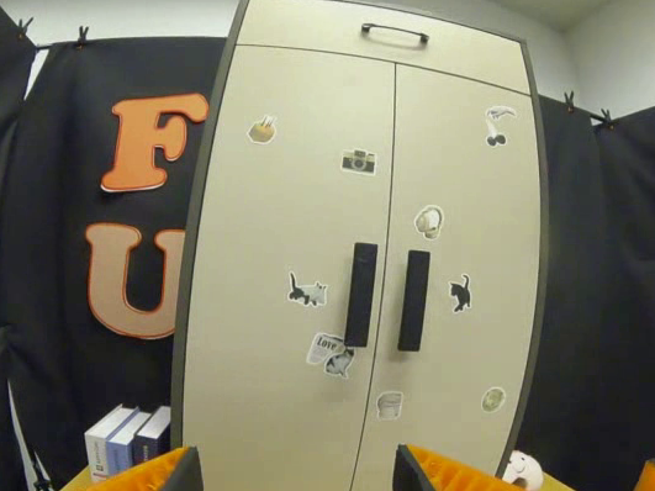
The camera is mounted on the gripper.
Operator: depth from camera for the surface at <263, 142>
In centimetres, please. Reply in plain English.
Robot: The distance between the lens and the surface at <263, 142> is 53.3 centimetres.
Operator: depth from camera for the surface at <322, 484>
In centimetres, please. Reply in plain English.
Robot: The distance between the lens and the surface at <322, 484> is 49.8 centimetres.
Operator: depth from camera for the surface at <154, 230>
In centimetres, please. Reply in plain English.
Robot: The distance between the lens and the surface at <154, 230> is 91.8 centimetres.
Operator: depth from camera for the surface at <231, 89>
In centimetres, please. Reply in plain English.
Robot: The distance between the lens and the surface at <231, 89> is 53.5 centimetres.
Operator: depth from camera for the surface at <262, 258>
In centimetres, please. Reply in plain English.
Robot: The distance between the lens and the surface at <262, 258> is 51.4 centimetres.
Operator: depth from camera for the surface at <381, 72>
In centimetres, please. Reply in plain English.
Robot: The distance between the lens and the surface at <381, 72> is 57.4 centimetres.
